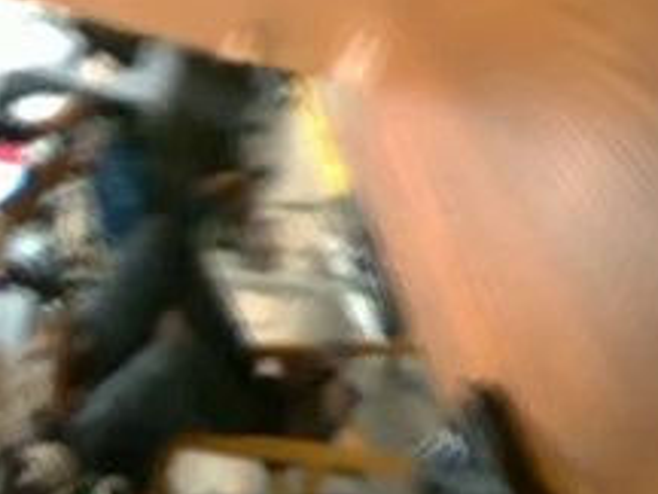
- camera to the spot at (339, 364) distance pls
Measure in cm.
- 250.6 centimeters.
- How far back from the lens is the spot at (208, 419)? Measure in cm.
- 207.8 centimeters.
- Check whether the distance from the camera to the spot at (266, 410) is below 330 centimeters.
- Yes.
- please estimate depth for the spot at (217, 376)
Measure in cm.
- 205.3 centimeters.
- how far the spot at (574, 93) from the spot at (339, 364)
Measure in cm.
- 197.4 centimeters.
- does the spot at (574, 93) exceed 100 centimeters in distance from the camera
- No.
